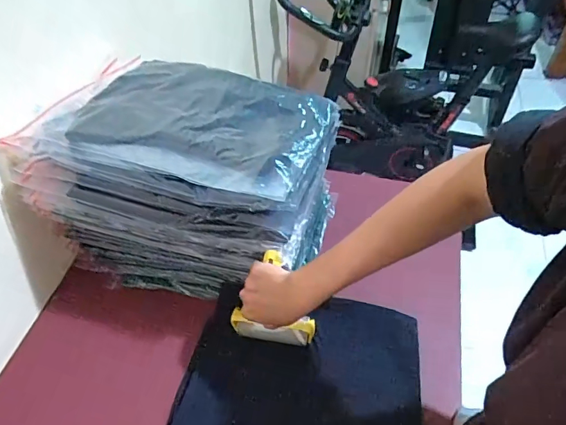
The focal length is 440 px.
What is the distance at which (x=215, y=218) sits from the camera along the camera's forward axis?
0.539 meters

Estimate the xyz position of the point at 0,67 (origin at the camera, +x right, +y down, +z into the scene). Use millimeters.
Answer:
(-1129, -577, 1745)

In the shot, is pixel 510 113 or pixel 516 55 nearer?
pixel 516 55

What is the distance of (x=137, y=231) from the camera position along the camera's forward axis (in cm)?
59.2

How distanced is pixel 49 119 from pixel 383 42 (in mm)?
2163

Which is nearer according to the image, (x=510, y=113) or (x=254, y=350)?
(x=254, y=350)

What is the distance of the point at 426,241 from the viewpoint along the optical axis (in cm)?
43.4

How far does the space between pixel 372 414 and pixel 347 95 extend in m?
1.323

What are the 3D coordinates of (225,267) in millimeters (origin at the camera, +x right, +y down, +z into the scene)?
(-83, 79, 638)

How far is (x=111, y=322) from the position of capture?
2.280ft

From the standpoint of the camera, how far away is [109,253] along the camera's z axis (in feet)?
2.348

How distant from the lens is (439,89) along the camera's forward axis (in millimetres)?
1844

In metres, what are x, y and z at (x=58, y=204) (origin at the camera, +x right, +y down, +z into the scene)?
(-0.305, -0.010, 0.591)

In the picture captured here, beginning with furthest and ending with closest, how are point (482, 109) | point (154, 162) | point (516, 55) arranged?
point (482, 109), point (516, 55), point (154, 162)

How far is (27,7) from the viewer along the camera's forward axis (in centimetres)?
163.3

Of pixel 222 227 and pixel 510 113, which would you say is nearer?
pixel 222 227

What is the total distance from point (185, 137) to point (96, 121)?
122 mm

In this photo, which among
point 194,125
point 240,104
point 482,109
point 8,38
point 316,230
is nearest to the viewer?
point 194,125

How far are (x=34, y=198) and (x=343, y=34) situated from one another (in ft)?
3.724

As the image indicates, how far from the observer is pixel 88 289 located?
0.735 m

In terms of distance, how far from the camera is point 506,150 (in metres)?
0.344

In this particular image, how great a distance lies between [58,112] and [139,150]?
16.3 cm

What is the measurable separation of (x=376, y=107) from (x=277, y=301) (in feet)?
4.578
